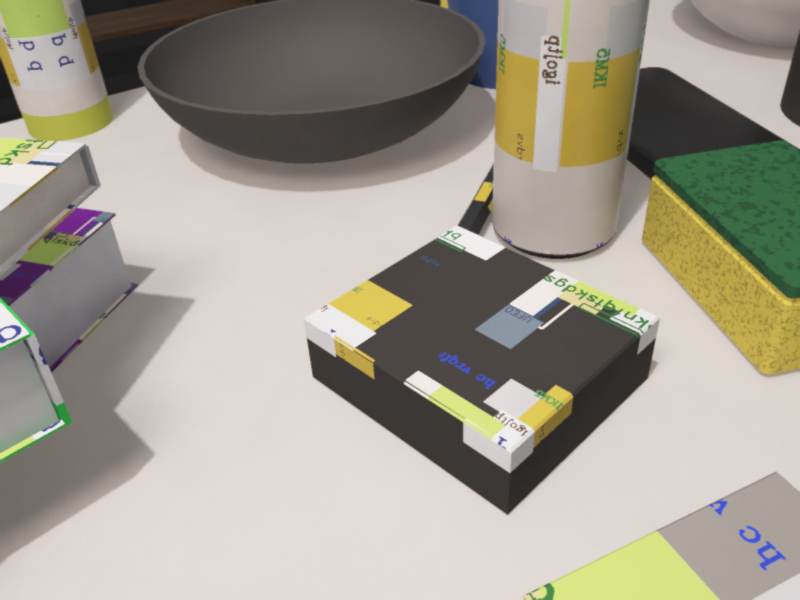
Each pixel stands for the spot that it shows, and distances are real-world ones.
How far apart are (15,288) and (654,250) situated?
24.0 centimetres

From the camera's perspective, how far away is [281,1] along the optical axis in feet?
1.532

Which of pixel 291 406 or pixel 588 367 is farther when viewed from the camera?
pixel 291 406

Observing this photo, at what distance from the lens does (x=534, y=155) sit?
287mm

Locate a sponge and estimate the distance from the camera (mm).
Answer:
[735, 242], 255 mm

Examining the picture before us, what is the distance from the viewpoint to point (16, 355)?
18.7 centimetres

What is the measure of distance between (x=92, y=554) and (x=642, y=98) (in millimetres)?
354

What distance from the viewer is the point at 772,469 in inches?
8.80

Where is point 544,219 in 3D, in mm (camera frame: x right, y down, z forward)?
(57, -32, 301)

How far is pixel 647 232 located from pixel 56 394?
230 mm

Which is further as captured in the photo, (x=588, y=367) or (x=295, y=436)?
(x=295, y=436)

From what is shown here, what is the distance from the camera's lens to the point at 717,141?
376 millimetres

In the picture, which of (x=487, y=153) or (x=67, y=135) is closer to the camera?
(x=487, y=153)

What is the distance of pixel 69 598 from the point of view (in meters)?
0.201

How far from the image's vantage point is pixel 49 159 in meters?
0.226

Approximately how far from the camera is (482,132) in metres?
0.416

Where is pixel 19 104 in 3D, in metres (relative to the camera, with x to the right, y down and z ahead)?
(-0.214, -0.110, 0.428)

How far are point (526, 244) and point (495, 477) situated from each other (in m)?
0.127
